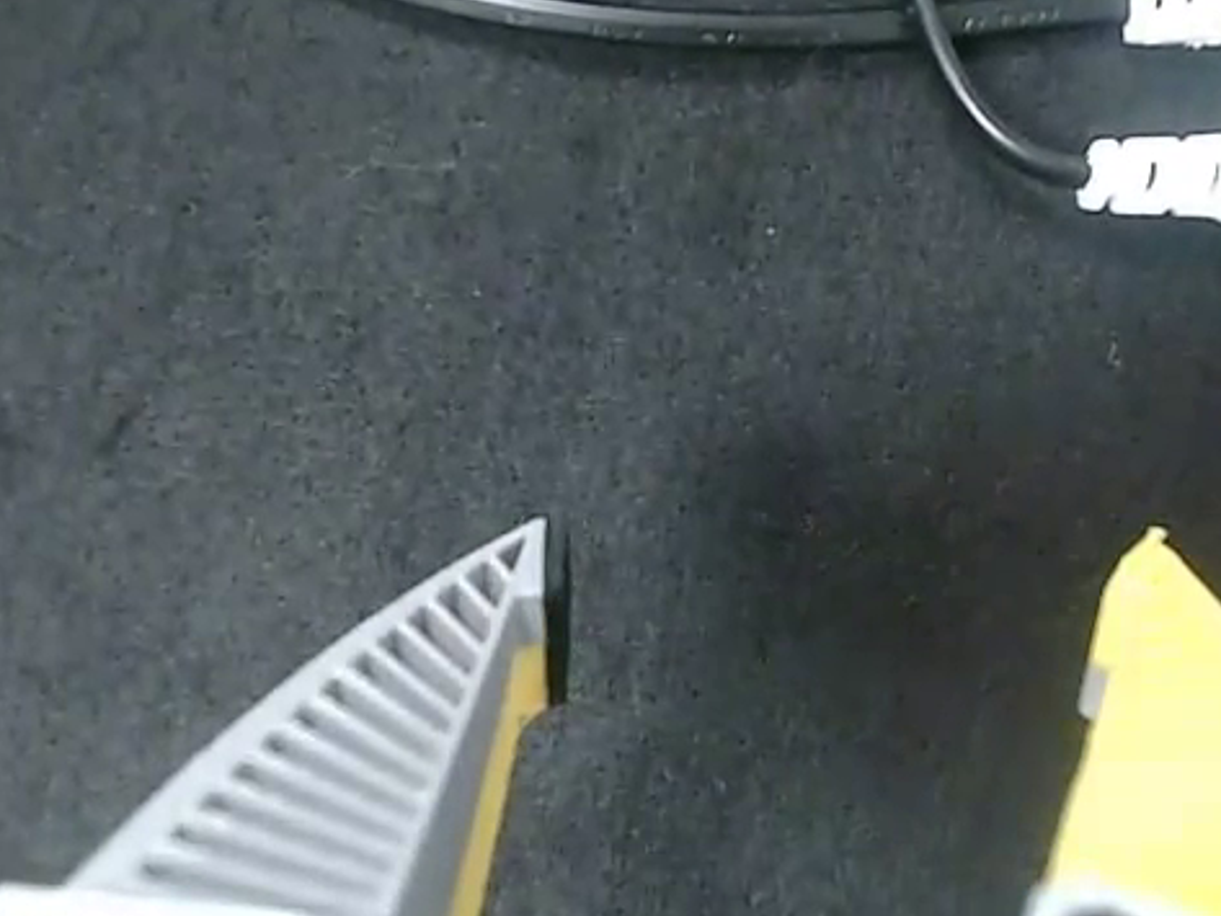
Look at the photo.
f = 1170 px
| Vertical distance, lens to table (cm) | 15.7 |
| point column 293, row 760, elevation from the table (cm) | 6.7 |
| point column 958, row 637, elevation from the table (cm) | 0.0 |
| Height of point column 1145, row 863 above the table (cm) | 6.9 |
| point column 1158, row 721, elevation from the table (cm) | 5.4 |
